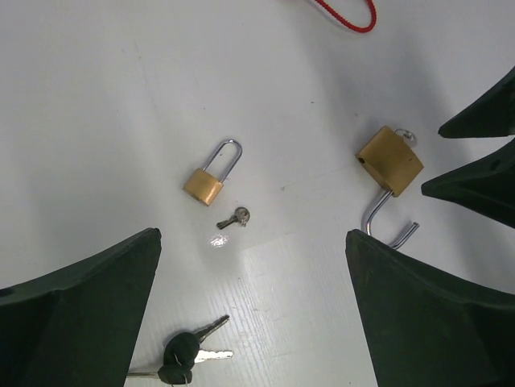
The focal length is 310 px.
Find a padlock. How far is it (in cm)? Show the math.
Location: (203, 185)
Edges: (205, 162), (226, 177)
Apparent size = sqrt((226 - 205)**2 + (177 - 162)**2) = 26 px
True size ~ 2.7 cm
Distance from the camera = focal length * true size / apparent size = 310 * 2.7 / 26 = 32.2 cm
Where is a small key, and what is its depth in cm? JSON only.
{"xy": [242, 215], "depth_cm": 31.5}
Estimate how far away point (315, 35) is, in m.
0.367
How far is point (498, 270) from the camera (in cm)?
38.1
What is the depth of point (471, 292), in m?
0.078
